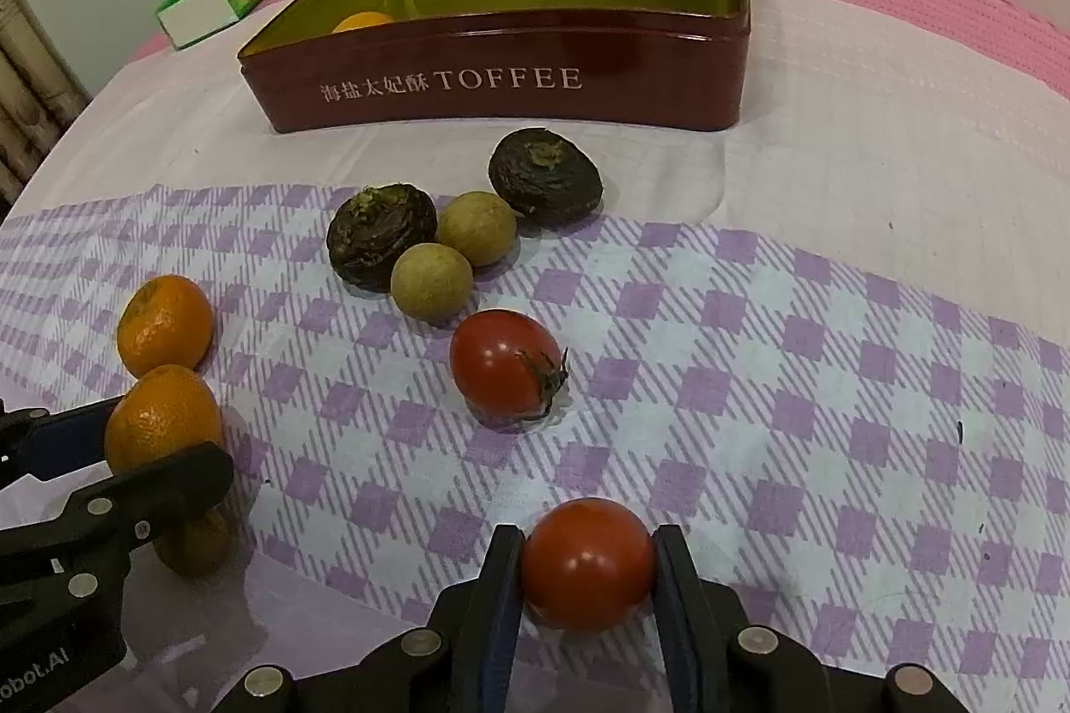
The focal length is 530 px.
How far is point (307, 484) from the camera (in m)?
0.142
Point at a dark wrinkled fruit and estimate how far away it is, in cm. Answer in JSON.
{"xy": [375, 224], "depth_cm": 15.1}
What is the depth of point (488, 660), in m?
0.074
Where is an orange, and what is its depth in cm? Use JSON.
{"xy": [166, 321], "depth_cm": 14.0}
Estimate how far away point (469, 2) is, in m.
0.256
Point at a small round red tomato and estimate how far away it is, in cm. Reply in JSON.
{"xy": [590, 553], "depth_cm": 10.0}
